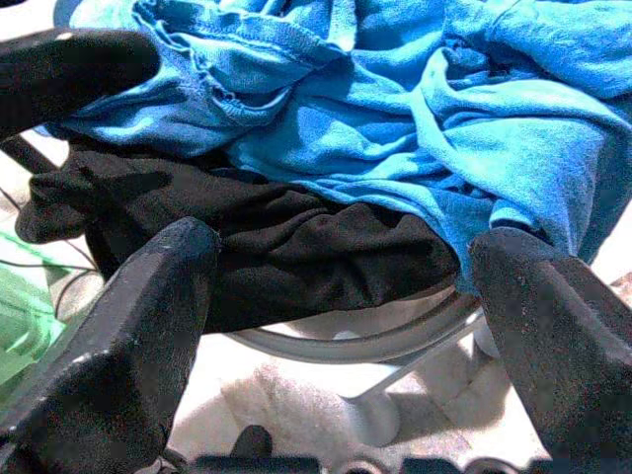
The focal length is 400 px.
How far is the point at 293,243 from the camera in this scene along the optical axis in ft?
0.581

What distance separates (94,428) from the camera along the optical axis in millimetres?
58

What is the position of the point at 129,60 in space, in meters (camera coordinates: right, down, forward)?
(-0.069, -0.064, 0.150)

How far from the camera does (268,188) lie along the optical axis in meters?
0.185

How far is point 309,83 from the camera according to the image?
19.4 centimetres

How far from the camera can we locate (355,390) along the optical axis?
0.434 m

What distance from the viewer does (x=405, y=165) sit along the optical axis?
0.559 ft

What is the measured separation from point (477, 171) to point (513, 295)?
2.62 inches

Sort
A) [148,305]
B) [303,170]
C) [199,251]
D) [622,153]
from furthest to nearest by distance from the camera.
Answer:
[303,170]
[622,153]
[199,251]
[148,305]

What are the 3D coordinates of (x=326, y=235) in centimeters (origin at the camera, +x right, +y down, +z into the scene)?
(0.5, 0.2, 17.1)

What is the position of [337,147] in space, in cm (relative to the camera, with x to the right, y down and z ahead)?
(1.0, -3.9, 18.4)

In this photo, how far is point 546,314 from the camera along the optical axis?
0.072 meters

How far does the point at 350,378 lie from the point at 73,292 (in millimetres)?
856

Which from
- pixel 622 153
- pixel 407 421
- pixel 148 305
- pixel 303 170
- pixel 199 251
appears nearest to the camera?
pixel 148 305

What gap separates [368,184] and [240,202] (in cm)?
5.7

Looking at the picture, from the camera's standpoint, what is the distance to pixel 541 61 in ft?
0.539

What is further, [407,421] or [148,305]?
[407,421]

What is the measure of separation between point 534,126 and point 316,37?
0.099m

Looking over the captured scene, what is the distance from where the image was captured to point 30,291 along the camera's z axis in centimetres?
86.4

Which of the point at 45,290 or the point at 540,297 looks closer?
the point at 540,297

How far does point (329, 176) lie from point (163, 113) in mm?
88

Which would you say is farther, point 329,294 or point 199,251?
point 329,294

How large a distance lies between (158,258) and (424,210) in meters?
0.112
